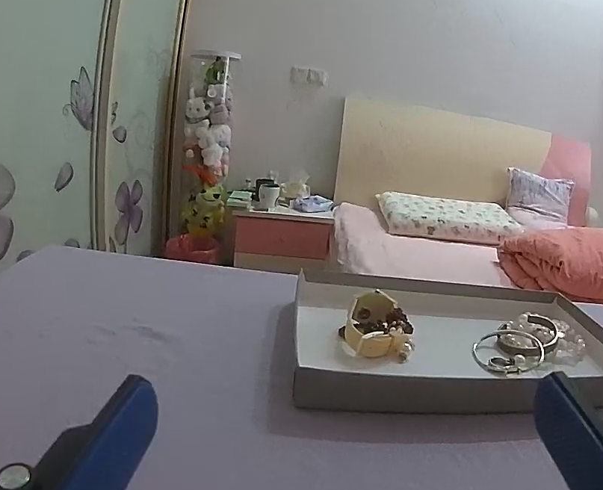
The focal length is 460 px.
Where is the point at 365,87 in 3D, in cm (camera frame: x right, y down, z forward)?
(31.9, -82.1, 227.8)

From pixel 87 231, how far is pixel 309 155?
49.37 inches

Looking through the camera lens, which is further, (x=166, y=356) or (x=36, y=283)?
(x=36, y=283)

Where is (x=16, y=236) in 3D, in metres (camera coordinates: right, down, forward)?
(-0.761, -0.026, 1.048)

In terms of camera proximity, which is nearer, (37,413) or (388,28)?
(37,413)

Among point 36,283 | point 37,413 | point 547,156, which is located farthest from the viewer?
point 547,156

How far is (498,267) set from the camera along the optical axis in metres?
1.67

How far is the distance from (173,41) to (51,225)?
1.32m

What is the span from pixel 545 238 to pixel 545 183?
1.01 metres

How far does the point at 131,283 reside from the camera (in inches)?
19.86

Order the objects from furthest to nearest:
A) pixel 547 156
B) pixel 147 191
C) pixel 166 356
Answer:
1. pixel 547 156
2. pixel 147 191
3. pixel 166 356

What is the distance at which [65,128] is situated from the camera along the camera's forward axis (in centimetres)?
125.7

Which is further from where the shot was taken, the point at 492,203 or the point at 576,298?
the point at 492,203

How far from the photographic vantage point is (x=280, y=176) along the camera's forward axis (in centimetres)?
240.7

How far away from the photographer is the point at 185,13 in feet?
7.13

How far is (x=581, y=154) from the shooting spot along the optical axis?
2.27m

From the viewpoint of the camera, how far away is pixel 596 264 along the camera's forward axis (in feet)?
3.96

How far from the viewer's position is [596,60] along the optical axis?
7.132ft

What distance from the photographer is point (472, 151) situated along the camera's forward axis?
7.498ft

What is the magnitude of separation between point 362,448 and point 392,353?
135 mm

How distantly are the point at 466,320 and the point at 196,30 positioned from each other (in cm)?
222.8

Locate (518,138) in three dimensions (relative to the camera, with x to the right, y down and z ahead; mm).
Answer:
(1178, -592, 2264)

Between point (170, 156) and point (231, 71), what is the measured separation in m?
0.54
